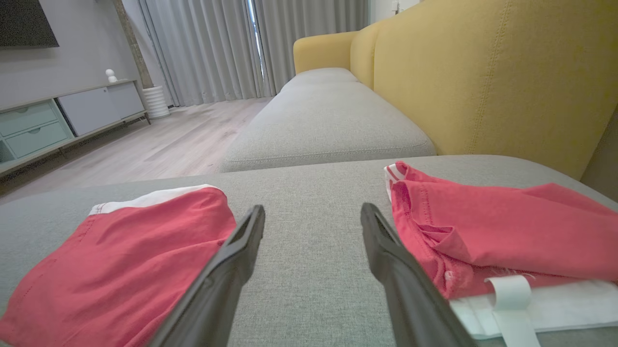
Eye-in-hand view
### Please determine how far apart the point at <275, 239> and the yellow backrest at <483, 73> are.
I'd say 50.5 centimetres.

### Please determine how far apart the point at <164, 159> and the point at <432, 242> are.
I'd say 184.9 centimetres.

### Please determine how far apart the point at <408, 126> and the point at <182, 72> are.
I'd say 383.7 centimetres.

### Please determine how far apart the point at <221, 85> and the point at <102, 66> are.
I'd say 141.7 centimetres.

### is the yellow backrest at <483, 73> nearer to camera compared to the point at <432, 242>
no

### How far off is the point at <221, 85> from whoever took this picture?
349.7 centimetres or so.

